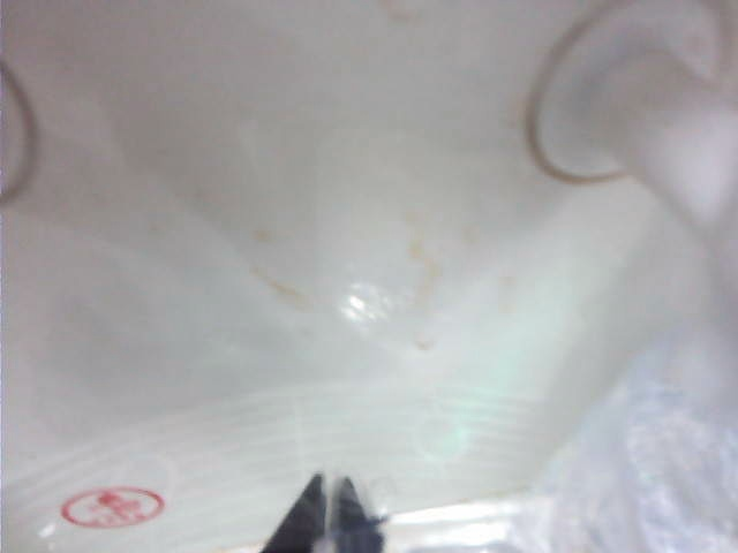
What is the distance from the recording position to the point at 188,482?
14.0cm

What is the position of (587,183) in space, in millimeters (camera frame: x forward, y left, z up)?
(96, -38, 17)

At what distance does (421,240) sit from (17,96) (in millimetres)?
63

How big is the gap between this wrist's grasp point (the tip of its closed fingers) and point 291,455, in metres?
0.050

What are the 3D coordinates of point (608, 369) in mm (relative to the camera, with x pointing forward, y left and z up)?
(145, -63, -25)

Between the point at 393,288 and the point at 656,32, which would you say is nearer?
the point at 656,32

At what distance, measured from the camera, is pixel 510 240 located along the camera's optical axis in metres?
0.102

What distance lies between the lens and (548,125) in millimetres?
84

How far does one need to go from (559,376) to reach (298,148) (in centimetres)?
10.1

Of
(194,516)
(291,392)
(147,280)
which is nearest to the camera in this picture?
(147,280)

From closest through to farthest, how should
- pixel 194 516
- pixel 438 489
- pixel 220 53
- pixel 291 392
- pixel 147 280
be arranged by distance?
1. pixel 220 53
2. pixel 147 280
3. pixel 291 392
4. pixel 194 516
5. pixel 438 489

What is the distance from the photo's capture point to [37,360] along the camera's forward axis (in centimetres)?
9.5

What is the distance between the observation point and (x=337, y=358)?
0.383 feet

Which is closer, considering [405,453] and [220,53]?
[220,53]

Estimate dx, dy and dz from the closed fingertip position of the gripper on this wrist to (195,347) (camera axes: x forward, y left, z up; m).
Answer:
(0.008, 0.027, 0.024)

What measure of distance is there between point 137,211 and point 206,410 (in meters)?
0.057

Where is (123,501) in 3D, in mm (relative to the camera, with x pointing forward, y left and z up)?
(140, 68, -60)

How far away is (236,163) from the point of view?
0.252ft

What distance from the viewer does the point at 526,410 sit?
0.503 ft

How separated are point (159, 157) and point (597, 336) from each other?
0.109 m

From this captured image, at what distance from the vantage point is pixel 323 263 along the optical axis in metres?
0.095

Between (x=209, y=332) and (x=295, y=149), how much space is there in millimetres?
43

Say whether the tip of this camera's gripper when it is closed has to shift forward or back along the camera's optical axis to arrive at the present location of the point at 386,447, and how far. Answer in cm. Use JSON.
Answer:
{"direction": "forward", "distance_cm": 5.7}

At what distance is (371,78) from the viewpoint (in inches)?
2.86

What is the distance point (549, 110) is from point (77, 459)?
12.4cm

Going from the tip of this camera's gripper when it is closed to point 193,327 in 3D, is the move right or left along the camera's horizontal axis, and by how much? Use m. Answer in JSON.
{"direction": "left", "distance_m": 0.026}

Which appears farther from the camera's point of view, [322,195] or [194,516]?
[194,516]
